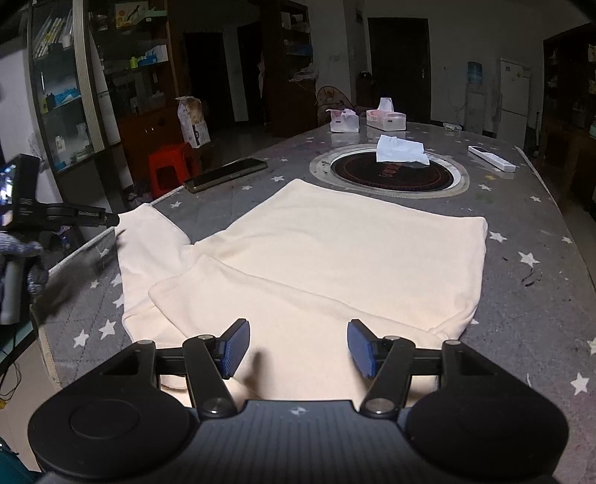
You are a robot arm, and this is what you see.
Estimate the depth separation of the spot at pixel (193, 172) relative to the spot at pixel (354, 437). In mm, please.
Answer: 1952
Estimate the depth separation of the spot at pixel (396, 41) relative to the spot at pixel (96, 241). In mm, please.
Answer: 2987
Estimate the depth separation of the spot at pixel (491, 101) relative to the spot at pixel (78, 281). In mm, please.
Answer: 2753
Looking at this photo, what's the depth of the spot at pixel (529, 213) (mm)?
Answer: 323
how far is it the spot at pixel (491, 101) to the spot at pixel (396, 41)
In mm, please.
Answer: 1859
